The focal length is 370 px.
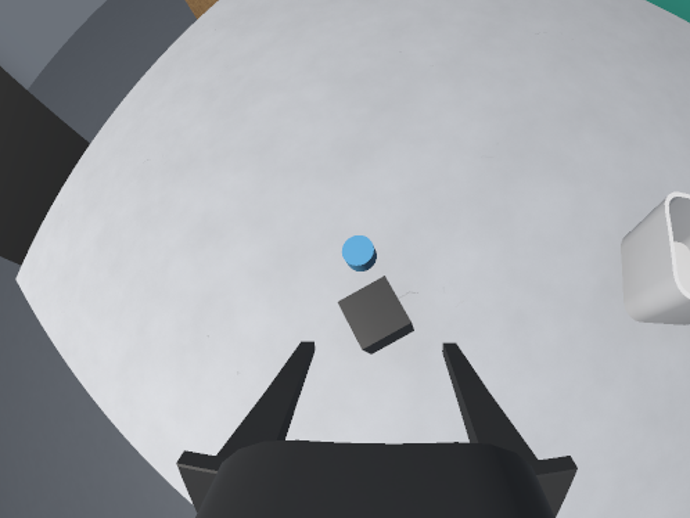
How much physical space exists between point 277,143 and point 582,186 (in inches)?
12.61

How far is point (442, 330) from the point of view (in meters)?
0.291

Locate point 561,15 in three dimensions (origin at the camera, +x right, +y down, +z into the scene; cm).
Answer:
(29.4, -34.8, 38.3)

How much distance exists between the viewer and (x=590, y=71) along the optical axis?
0.342 meters

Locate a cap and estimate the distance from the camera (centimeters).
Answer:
(359,252), 31.2 centimeters

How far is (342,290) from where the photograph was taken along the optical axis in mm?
322

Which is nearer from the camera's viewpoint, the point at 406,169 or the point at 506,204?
the point at 506,204

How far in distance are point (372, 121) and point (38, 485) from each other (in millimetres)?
2183

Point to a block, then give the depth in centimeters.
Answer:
(376, 316), 26.6 centimeters

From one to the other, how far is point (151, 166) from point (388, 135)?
30.9cm

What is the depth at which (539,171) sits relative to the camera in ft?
1.037

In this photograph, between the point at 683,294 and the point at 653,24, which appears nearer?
the point at 683,294

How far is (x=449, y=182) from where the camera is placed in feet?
1.094

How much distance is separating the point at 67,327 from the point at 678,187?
74.3 cm

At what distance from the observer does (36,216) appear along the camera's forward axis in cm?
135.0

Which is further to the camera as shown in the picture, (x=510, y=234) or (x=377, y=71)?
(x=377, y=71)

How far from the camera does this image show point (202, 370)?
12.92 inches

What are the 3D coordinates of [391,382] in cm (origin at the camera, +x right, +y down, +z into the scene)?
(3.6, 10.0, 28.6)

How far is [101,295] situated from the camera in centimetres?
39.2
